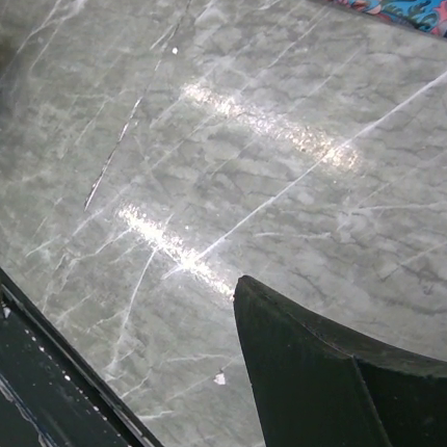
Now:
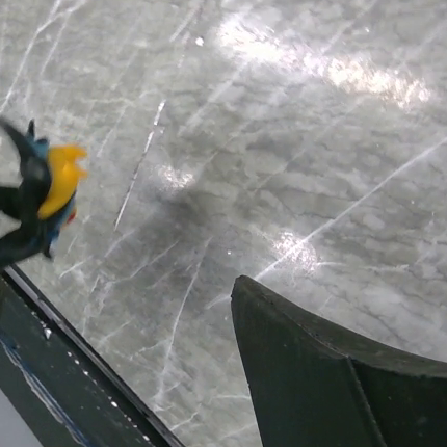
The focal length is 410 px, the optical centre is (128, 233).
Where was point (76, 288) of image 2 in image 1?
[41, 266]
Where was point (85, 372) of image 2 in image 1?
[41, 348]
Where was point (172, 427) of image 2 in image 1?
[122, 395]
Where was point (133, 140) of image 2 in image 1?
[110, 131]
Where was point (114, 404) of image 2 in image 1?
[67, 378]
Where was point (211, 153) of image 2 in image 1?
[177, 142]
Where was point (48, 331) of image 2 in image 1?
[7, 310]
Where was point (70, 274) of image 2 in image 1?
[36, 254]
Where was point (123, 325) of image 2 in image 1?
[83, 300]
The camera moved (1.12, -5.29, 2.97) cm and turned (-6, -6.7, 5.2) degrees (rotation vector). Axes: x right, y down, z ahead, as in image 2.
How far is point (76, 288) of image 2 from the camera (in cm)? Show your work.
In image 1: (41, 266)
Lens distortion: small
Corrected for the turn = (41, 266) rotated by (6, 6.7, -5.2) degrees = (92, 228)
Disparity in y = 228 - 288 = -60 px
Pixels from centre = 228 - 233 = -5 px
Depth = (focal length * move down - pixels from centre * move ahead) / disparity = (410 * (-5.29) - (-5) * 2.97) / (-60) = (-2168.9 - (-14.85)) / (-60) = -2154.05 / (-60) = 35.9 cm
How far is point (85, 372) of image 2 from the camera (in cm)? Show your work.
In image 1: (41, 348)
Lens distortion: small
Corrected for the turn = (41, 348) rotated by (6, 6.7, -5.2) degrees = (100, 306)
Disparity in y = 306 - 372 = -66 px
Pixels from centre = 306 - 233 = 73 px
Depth = (focal length * move down - pixels from centre * move ahead) / disparity = (410 * (-5.29) - 73 * 2.97) / (-66) = (-2168.9 - 216.81) / (-66) = -2385.71 / (-66) = 36.1 cm
